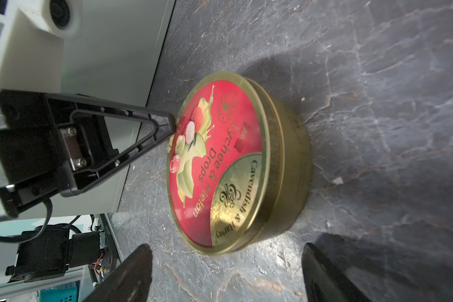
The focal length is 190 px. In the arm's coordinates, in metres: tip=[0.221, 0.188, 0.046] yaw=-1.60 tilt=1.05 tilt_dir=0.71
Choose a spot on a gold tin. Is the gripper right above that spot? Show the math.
Gold tin: at (239, 156)
Spot straight below the gripper: (269, 244)
Gap right in the image ≈ 0.017 m (as if seen from straight overhead; perspective puts the point's pixel left of the landing spot)
Gap up in the image ≈ 0.046 m
Image right, in the arm's axes = (cos(yaw), sin(yaw)) = (cos(-1.60), sin(-1.60)) = (-0.029, -1.000)
Image up, in the arm's axes = (-sin(yaw), cos(yaw)) = (1.000, -0.029)
Move = gap right × image right + gap up × image up = 0.017 × (-0.029, -1.000) + 0.046 × (1.000, -0.029) = (0.046, -0.018) m
Target = tip + move = (0.221, 0.188) + (0.046, -0.018) = (0.267, 0.170) m
Length of the move = √(0.046² + (-0.018)²) = 0.049 m
Lined up (within 0.02 m)? 0.049 ≥ 0.02, so no
